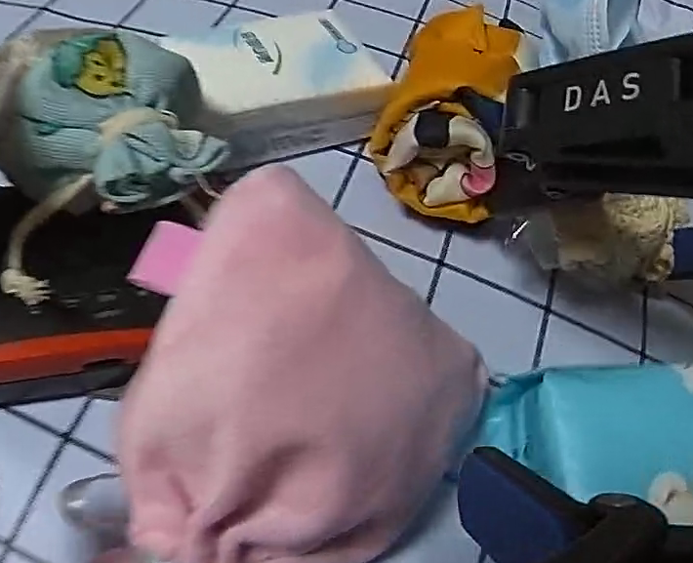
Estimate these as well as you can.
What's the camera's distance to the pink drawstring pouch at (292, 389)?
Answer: 143 mm
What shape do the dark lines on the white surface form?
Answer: Squares in a grid
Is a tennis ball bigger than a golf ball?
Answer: Yes, a tennis ball is bigger than a golf ball.
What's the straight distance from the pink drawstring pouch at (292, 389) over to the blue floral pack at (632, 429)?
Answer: 84 mm
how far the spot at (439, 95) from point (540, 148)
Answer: 78 mm
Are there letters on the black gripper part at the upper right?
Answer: Yes, there are white letters on it.
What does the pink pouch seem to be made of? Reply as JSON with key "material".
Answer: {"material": "soft fabric"}
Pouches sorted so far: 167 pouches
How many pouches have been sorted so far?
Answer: 167 pouches
